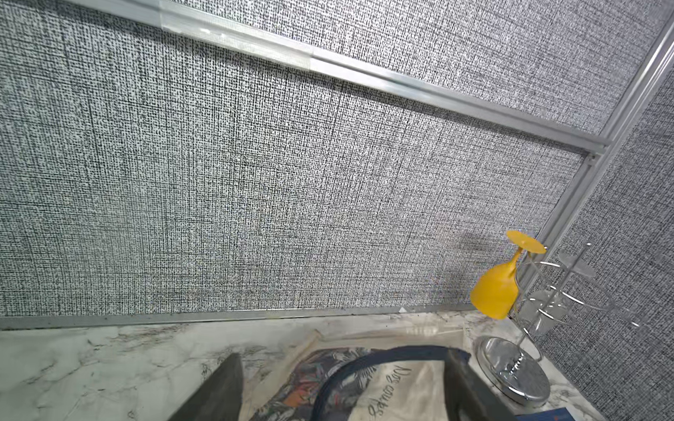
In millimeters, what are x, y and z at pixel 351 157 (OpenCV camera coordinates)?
(28, -92, 506)

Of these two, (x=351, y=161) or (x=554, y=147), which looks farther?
(x=554, y=147)

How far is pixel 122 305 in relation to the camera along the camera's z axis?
0.495 meters

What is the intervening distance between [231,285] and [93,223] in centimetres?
24.6

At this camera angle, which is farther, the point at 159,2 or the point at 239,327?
the point at 239,327

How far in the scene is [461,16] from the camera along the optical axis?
446mm

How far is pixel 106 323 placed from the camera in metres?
0.474

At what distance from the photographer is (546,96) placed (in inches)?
21.93

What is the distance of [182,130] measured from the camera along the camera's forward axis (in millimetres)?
408

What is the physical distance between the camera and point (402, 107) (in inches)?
19.26

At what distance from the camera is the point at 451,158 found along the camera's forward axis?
0.566 m

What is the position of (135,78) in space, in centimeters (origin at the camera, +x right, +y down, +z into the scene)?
(-27.3, -16.7, 36.4)

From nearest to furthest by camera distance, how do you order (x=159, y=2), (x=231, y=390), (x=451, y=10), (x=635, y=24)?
(x=231, y=390) → (x=159, y=2) → (x=451, y=10) → (x=635, y=24)

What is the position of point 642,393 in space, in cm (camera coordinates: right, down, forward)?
(63.9, 35.9, 55.2)

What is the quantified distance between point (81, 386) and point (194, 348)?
5.71 inches

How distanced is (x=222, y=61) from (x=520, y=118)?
54.5 cm

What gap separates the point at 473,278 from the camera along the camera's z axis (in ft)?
2.510

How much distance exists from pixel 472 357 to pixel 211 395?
68.9 cm

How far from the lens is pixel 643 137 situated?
1.943 ft

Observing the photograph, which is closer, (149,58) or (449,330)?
(149,58)

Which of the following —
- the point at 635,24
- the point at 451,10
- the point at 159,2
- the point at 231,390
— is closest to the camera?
the point at 231,390

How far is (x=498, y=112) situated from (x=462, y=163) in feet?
0.366

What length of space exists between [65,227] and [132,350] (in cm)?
21.3
